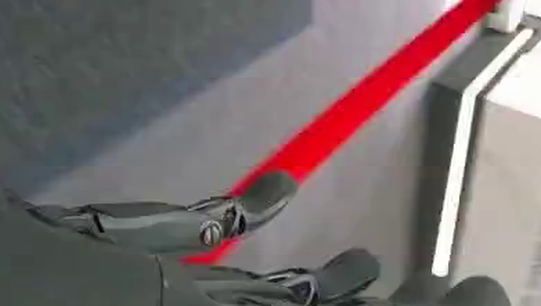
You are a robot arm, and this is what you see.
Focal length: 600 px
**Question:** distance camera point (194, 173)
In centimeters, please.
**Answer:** The camera is 185.8 cm from point (194, 173).

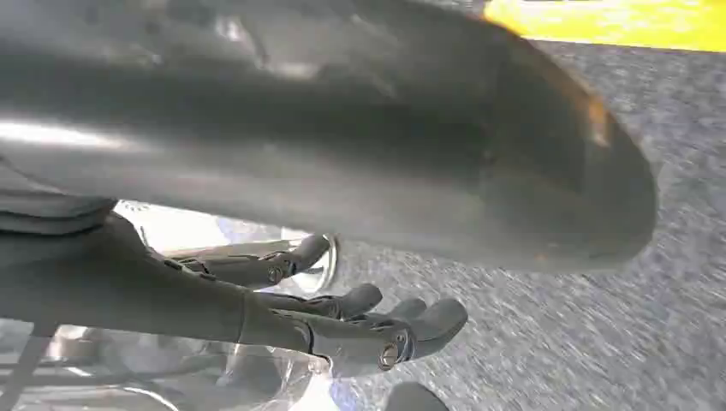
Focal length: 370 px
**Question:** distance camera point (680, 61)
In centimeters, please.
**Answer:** The camera is 46.9 cm from point (680, 61).

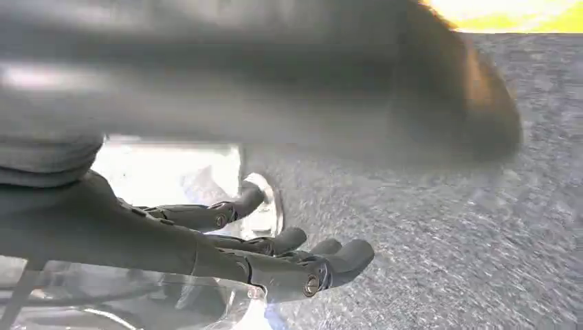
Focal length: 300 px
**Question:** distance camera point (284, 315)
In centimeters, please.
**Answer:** The camera is 109.8 cm from point (284, 315).

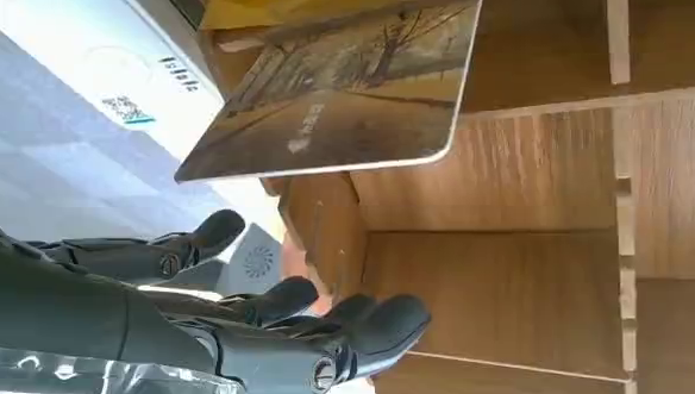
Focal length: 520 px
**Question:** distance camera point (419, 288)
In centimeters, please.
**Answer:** The camera is 21.7 cm from point (419, 288).

